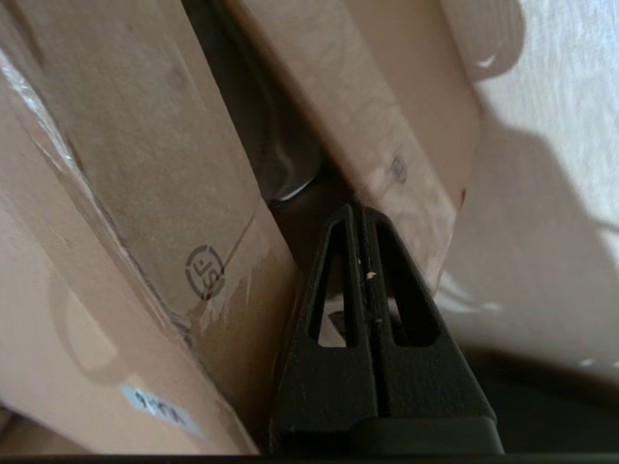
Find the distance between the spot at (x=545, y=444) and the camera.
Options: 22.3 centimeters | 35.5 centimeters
35.5 centimeters
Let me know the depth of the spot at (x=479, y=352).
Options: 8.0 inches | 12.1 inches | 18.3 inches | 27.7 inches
18.3 inches
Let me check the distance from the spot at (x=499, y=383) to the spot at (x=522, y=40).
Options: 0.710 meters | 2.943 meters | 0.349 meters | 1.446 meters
0.349 meters
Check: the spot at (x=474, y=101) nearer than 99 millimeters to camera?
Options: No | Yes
No
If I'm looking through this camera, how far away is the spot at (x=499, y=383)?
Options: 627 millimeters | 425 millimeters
425 millimeters
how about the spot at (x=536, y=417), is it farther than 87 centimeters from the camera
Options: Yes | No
No
